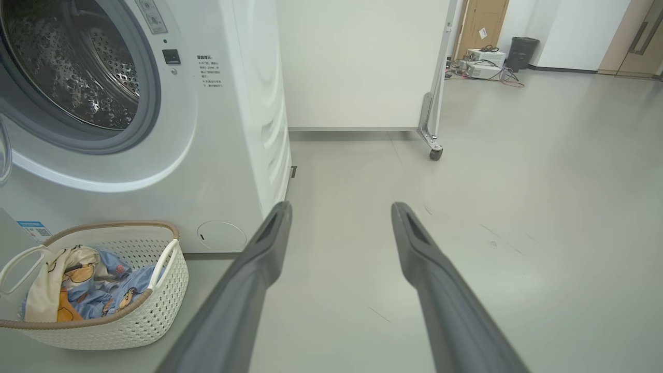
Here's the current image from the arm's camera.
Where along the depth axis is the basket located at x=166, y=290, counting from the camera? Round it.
About 0.45 meters from the camera.
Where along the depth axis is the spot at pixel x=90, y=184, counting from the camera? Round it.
About 0.48 meters from the camera.
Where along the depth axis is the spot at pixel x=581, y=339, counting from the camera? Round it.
About 0.47 meters from the camera.
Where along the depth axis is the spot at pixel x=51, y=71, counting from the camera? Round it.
About 0.50 meters from the camera.
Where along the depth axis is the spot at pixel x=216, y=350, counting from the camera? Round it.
About 0.06 meters from the camera.
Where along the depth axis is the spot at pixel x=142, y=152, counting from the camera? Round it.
About 0.46 meters from the camera.
